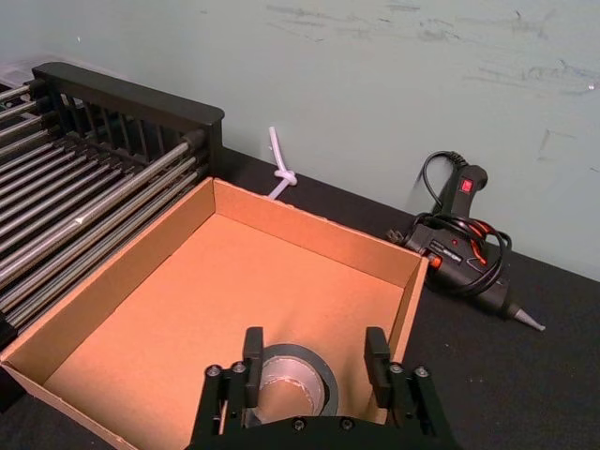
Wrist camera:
**How much distance separates the camera from pixel <55, 105>?
a: 38 centimetres
b: 22 centimetres**
a

**Quick one: depth of pixel <372, 86>?
a: 3 centimetres
b: 33 centimetres
c: 7 centimetres
d: 16 centimetres**
b

**Can you tell how far pixel <466, 127> is from the camera?
a: 32 centimetres
b: 46 centimetres
c: 22 centimetres
d: 15 centimetres**
a

**Could you estimate how far pixel <388, 397> is from the camera?
a: 29 centimetres
b: 16 centimetres**
b

**please estimate depth for pixel <436, 170>
a: 18 centimetres
b: 35 centimetres**
b

